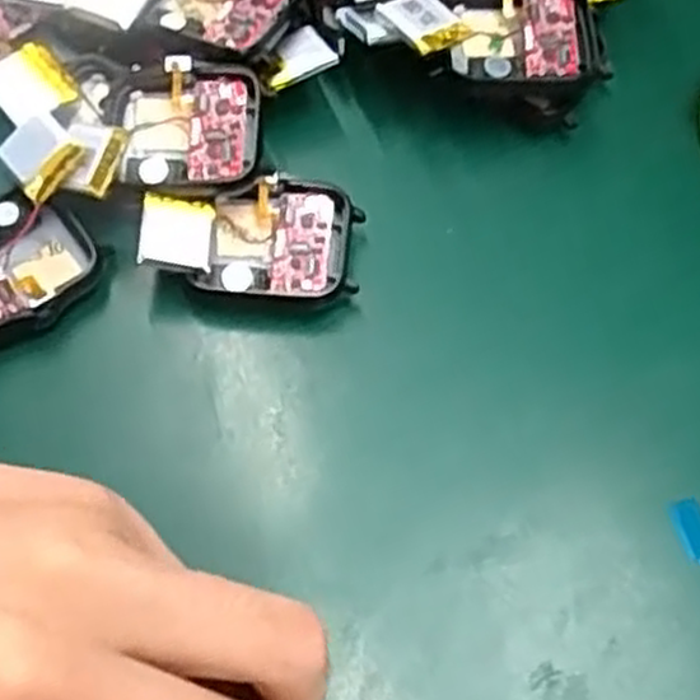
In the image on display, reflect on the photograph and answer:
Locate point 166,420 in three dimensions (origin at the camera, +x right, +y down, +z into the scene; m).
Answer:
(-0.047, 0.018, 0.239)

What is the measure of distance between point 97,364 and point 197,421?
33 millimetres

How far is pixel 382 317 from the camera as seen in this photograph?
0.259m

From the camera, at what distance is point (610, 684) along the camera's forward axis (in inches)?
8.54

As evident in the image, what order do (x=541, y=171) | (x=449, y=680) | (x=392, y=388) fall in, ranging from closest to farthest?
(x=449, y=680), (x=392, y=388), (x=541, y=171)

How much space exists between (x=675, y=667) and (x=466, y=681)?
0.160ft

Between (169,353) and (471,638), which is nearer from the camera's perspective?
(471,638)

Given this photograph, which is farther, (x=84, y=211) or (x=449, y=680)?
(x=84, y=211)

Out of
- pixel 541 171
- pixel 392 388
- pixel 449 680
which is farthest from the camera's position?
pixel 541 171

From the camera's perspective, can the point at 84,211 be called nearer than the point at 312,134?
Yes

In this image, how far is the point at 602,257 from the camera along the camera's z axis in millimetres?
264

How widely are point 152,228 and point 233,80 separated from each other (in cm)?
4.8

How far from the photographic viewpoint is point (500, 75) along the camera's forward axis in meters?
0.264

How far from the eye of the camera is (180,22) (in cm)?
26.7

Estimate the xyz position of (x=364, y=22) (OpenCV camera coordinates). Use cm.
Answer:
(0.4, -9.0, 26.4)

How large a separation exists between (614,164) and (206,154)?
0.117 metres

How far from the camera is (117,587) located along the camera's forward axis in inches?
5.80

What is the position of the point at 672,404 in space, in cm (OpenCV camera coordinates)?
(8.3, 1.4, 24.6)

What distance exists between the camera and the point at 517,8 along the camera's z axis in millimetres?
276

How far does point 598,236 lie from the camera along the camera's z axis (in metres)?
0.267

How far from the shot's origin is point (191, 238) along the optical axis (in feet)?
0.802

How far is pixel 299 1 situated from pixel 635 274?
121 mm
